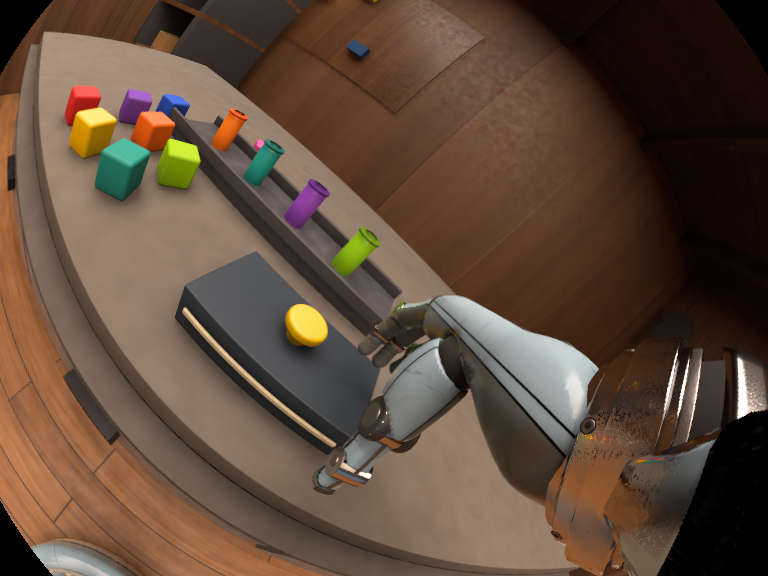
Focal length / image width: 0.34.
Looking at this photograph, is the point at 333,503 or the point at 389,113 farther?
the point at 389,113

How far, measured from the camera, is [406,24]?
1430 millimetres

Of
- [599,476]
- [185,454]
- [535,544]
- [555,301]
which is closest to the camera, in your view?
[599,476]

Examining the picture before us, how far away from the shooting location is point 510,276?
6.958ft

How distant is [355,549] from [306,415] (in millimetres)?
187

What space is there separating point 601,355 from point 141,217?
3496mm

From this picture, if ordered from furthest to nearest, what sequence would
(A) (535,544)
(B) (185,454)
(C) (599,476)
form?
(A) (535,544) → (B) (185,454) → (C) (599,476)

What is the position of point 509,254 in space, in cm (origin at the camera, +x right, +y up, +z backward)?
(106.2, 28.3, -205.5)

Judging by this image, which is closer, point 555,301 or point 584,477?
point 584,477

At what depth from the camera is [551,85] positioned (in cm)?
143.2

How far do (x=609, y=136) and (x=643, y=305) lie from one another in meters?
1.82

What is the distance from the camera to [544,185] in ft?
5.86

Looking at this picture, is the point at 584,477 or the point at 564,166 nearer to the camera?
the point at 584,477

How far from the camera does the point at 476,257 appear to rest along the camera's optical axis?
6.954 feet

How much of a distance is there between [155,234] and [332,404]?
27.5 cm

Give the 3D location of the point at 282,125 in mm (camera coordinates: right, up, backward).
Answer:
(-917, 1469, -1957)

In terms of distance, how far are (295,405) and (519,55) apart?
2648 mm

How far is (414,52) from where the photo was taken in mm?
1540

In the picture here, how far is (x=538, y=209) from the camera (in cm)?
186.9

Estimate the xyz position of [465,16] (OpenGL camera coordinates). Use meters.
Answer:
(0.695, 2.316, -1.319)

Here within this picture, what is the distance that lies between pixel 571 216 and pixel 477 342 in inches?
95.57

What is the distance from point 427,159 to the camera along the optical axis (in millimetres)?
1901

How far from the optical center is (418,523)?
21.9 centimetres
